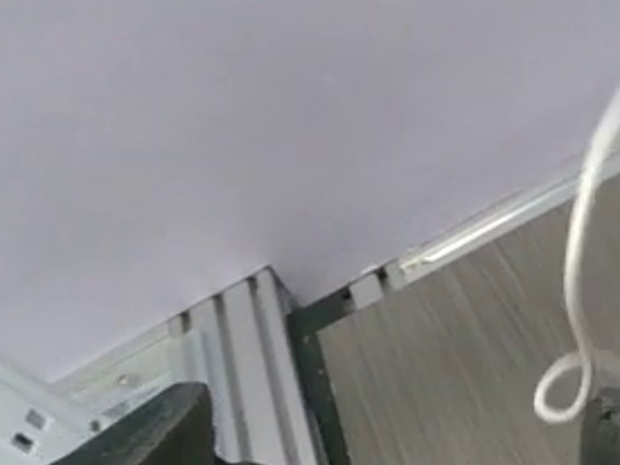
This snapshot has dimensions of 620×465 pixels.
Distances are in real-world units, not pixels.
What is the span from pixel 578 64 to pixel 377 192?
0.573 feet

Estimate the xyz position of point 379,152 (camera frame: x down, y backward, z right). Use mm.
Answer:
(-58, -718, 53)

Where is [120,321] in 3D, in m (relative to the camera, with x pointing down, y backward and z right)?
(0.070, -0.768, -0.144)

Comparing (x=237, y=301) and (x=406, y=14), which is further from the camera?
(x=237, y=301)

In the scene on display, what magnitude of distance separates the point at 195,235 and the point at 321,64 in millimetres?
161

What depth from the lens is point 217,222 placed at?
28.74 inches

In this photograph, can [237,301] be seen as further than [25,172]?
Yes

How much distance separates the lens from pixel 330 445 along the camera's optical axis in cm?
60.5

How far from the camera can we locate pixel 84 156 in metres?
0.68

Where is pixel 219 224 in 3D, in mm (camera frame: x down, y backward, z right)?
(-5, -730, -64)

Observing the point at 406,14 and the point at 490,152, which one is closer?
the point at 406,14

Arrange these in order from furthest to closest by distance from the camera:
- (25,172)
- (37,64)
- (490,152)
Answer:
1. (490,152)
2. (25,172)
3. (37,64)

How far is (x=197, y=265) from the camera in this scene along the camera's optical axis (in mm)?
749

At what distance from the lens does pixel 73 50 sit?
638 millimetres

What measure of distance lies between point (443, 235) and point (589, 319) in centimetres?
16.1

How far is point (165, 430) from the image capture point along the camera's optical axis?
4.77 inches

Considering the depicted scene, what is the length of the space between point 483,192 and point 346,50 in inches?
6.54

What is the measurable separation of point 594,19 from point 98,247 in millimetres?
391

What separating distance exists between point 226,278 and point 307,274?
0.206 ft

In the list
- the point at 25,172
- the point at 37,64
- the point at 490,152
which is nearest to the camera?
the point at 37,64

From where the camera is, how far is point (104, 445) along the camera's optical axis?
0.12m

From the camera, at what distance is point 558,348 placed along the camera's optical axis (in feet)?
1.85

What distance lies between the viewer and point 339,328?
67.2cm
